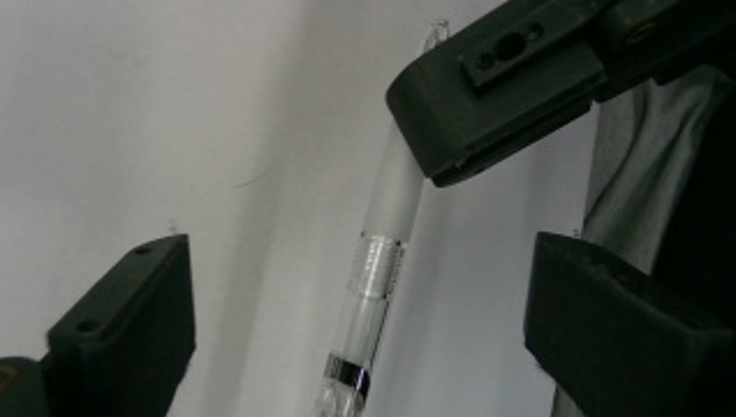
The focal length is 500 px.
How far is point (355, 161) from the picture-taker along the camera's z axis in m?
0.201

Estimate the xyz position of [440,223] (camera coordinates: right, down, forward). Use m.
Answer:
(0.028, 0.006, 0.200)

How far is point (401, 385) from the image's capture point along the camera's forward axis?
0.190m

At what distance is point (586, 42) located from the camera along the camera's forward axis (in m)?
0.104

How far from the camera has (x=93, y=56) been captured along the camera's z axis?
0.196m

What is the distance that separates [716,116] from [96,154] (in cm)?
37.1

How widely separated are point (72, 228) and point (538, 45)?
17.4cm

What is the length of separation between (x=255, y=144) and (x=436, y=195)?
74 millimetres

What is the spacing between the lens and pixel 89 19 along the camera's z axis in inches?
7.81

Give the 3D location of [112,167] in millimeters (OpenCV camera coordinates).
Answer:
(-101, -16, 190)

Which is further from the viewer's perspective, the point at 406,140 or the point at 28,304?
the point at 28,304

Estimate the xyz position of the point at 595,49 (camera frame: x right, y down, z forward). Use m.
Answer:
(0.046, -0.032, 0.107)

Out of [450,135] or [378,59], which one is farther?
[378,59]

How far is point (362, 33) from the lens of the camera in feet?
0.685

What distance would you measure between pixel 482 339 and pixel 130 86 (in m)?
0.171

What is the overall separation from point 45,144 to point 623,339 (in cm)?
20.5

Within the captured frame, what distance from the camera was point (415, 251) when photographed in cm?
19.8

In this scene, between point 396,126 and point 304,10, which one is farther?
point 304,10

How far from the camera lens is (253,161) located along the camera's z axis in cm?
19.7

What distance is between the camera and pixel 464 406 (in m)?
0.191

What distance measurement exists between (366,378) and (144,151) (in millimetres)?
132
